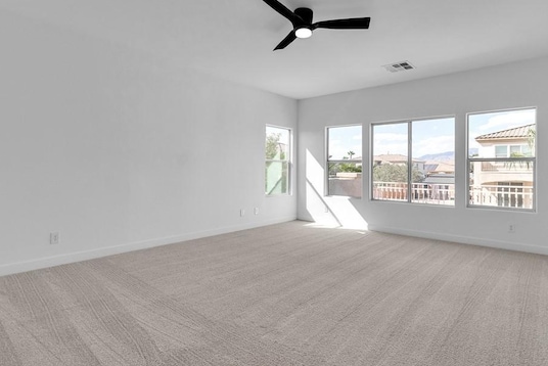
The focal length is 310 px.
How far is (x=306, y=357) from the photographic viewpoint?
196cm

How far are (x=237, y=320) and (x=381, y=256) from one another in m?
2.47

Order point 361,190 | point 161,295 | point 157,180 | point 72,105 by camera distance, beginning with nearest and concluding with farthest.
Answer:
point 161,295 < point 72,105 < point 157,180 < point 361,190

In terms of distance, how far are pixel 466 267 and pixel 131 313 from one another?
365 cm

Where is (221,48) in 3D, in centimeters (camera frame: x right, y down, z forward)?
(-71, -184, 428)

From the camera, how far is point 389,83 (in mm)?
5633

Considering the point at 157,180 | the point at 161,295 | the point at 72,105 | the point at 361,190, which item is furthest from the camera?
the point at 361,190

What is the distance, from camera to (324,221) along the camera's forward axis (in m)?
6.85

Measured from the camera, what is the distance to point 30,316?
2.62 m

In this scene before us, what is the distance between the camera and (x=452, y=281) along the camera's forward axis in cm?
318

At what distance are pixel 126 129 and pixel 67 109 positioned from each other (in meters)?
0.71

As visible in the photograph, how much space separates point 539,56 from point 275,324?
5.05 metres

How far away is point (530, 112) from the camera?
4.34m

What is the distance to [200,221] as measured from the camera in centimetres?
547

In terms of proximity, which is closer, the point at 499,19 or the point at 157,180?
the point at 499,19

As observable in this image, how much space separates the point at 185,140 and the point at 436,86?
14.3 feet

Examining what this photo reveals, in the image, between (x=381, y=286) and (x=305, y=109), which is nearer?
(x=381, y=286)

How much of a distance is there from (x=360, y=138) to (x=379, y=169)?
0.76m

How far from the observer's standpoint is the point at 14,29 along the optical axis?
11.8 feet

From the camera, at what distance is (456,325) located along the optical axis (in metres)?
2.27

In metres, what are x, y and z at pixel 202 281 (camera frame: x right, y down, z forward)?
(-0.74, 1.04, 3.35)

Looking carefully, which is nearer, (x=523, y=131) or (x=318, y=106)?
(x=523, y=131)

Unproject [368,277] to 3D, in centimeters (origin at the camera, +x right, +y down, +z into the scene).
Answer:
(104, 103, 335)
